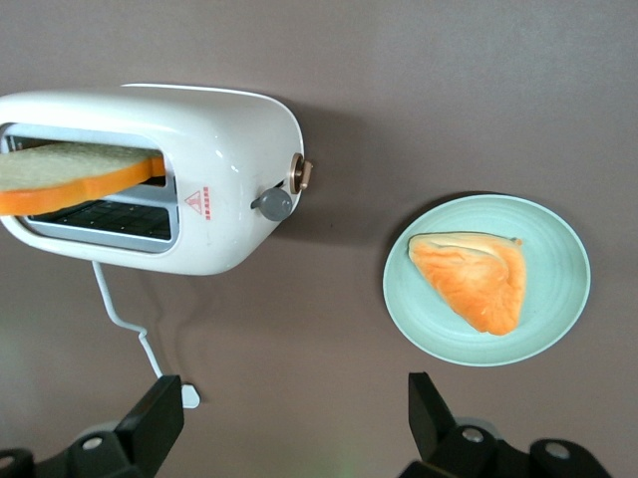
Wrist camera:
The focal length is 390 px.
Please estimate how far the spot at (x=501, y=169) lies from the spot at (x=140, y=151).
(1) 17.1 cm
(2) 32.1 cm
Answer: 2
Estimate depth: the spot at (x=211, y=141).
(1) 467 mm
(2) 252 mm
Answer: 2
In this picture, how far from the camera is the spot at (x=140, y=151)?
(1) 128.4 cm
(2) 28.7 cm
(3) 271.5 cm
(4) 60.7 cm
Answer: 2
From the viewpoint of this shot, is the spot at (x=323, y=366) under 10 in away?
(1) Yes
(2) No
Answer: 2
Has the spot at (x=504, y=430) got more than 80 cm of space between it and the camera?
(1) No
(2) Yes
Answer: 1
